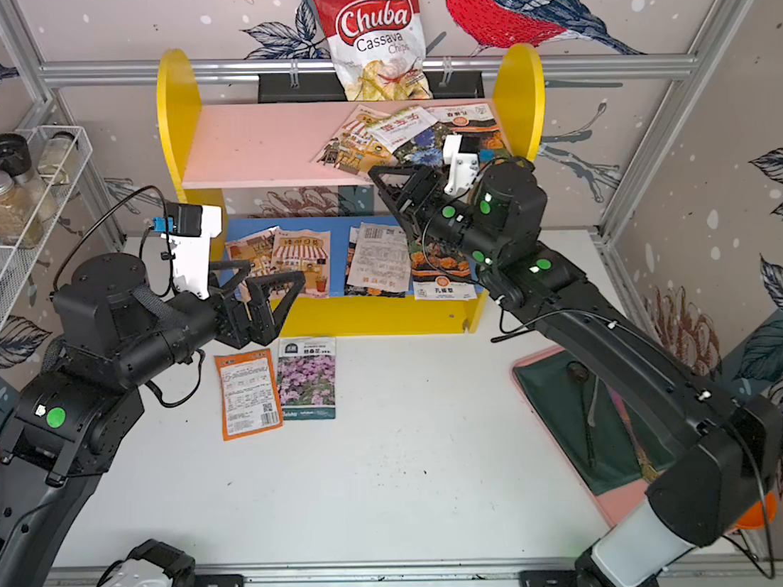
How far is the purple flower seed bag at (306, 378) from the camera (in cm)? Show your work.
Real size ≈ 10.8 cm
Edges: (278, 378), (335, 378)
Apparent size = 335 - 278 = 57 px
Focal length ≈ 520 px
Depth = focal length × real size / apparent size = 520 × 10.8 / 57 = 98.5 cm
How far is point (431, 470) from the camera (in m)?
0.879
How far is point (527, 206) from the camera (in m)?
0.531
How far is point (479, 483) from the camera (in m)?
0.863
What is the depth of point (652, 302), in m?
1.126
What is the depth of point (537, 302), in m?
0.541
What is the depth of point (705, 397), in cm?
45.4
